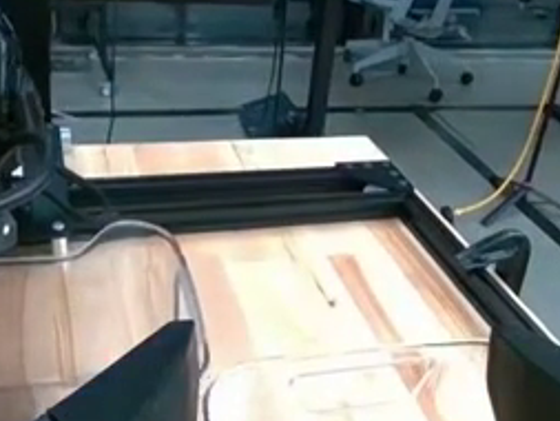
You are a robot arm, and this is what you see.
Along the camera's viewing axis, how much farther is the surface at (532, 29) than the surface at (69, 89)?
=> Approx. 78 cm
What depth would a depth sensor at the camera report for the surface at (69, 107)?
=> Approx. 283 cm
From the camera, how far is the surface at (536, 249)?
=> Approx. 230 cm
